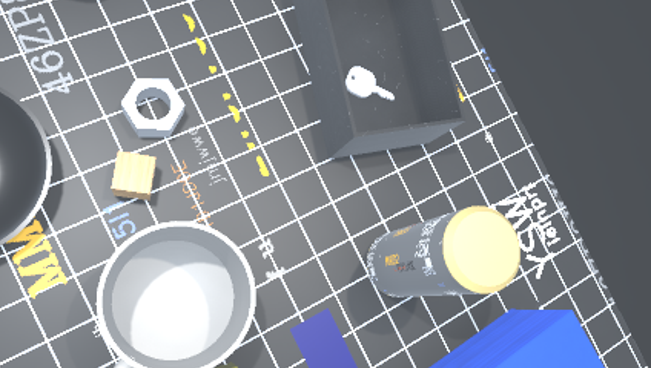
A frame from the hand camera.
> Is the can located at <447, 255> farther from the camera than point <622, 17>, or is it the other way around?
point <622, 17>
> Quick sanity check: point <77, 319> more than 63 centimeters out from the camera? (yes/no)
no
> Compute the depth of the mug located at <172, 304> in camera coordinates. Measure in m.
about 0.398 meters
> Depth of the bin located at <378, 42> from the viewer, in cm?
about 49.4 centimeters
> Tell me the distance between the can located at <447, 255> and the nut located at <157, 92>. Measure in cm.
about 24.4 centimeters
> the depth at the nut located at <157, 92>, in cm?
about 42.0 centimeters
